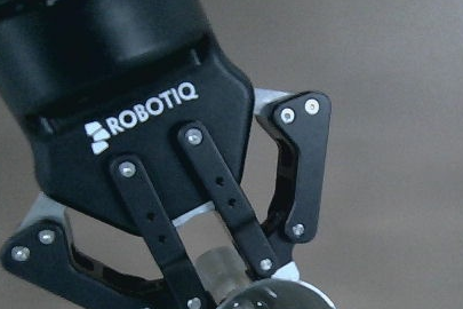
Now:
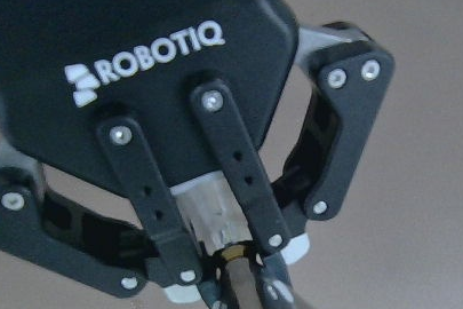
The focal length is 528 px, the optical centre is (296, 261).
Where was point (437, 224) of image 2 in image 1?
[445, 302]
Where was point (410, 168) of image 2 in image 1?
[407, 256]
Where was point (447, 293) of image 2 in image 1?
out of view
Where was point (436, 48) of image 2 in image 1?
[405, 159]
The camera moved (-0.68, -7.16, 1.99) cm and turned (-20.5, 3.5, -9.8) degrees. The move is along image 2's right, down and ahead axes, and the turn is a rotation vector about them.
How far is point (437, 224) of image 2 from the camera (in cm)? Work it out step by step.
In image 1: (445, 302)
Lens distortion: small
With the camera's turn undone = (445, 302) rotated by (20.5, -3.5, 9.8) degrees = (421, 134)
Parallax in y = 134 - 224 = -90 px
Pixels from centre = 134 - 261 = -127 px
Depth = (focal length * move down - pixels from centre * move ahead) / parallax = (528 * (-7.16) - (-127) * 1.99) / (-90) = (-3780.48 - (-252.73)) / (-90) = -3527.75 / (-90) = 39.2 cm
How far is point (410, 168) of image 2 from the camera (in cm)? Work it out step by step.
In image 1: (407, 256)
Lens distortion: small
With the camera's turn undone = (407, 256) rotated by (20.5, -3.5, 9.8) degrees = (396, 78)
Parallax in y = 78 - 168 = -90 px
Pixels from centre = 78 - 261 = -183 px
Depth = (focal length * move down - pixels from centre * move ahead) / parallax = (528 * (-7.16) - (-183) * 1.99) / (-90) = (-3780.48 - (-364.17)) / (-90) = -3416.31 / (-90) = 38.0 cm
